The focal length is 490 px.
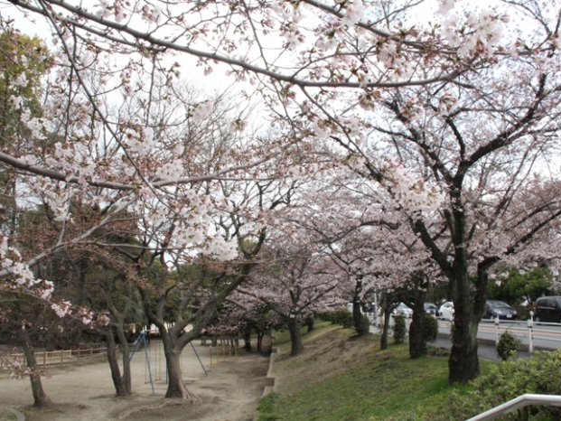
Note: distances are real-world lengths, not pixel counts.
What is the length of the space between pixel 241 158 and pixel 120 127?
3385mm

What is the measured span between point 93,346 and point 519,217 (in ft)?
92.8

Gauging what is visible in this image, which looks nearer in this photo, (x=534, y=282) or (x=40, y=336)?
(x=40, y=336)

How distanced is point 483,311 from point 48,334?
13900 millimetres

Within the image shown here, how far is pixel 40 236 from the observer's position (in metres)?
8.51

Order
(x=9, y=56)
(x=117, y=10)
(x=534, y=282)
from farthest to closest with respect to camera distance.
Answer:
(x=534, y=282) → (x=9, y=56) → (x=117, y=10)

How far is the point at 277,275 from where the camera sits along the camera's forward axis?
1980 cm

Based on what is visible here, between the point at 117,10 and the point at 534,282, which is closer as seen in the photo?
the point at 117,10

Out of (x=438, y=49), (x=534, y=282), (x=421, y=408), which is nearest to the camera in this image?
(x=438, y=49)

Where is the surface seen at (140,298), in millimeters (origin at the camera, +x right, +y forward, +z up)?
(-4701, 16598, -2958)

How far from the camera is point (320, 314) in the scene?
3662 cm

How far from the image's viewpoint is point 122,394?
1570cm

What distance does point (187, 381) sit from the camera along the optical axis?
1910 cm

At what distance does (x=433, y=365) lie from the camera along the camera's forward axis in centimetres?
1104

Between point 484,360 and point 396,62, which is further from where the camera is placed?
point 484,360

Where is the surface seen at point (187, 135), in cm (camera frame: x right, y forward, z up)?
(-196, 1040, 157)

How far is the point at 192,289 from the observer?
1426 cm

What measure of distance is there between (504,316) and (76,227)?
852 inches

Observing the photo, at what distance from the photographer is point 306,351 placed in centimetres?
2170

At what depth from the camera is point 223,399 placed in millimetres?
15213

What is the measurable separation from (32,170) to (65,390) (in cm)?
1602

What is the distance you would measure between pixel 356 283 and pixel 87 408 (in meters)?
9.14

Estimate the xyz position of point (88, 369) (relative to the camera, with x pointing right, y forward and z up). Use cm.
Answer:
(-952, 2449, -785)
